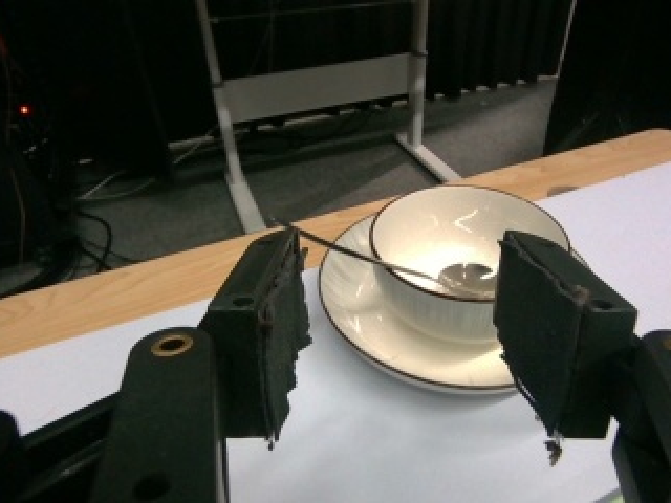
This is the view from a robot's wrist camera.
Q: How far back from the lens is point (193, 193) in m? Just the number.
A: 1.73
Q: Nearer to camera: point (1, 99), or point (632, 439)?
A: point (632, 439)
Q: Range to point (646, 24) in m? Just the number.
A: 1.19
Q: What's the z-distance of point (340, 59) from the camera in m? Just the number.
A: 1.84
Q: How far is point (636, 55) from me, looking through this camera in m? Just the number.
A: 1.24
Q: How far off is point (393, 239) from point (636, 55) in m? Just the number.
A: 1.37
